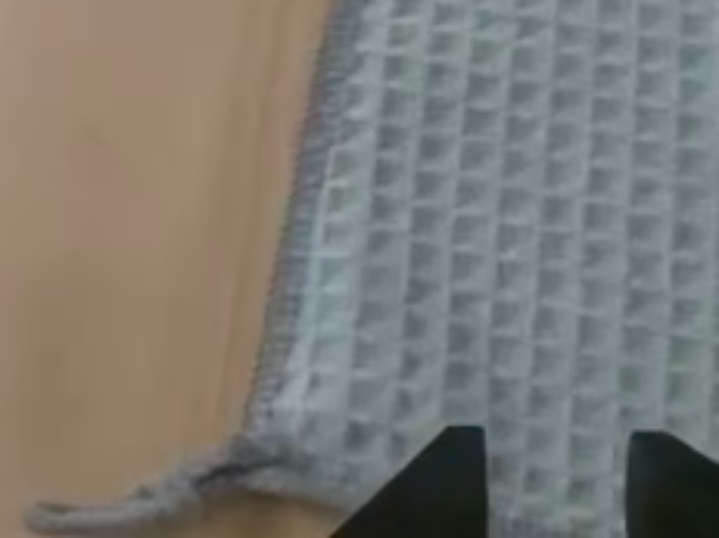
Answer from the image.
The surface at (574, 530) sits 6.3 in from the camera.
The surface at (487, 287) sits 6.9 in from the camera.
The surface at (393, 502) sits 3.4 in from the camera.
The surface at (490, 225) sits 7.1 in from the camera.
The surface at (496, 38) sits 7.5 in from the camera.
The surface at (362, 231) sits 7.2 in from the camera.
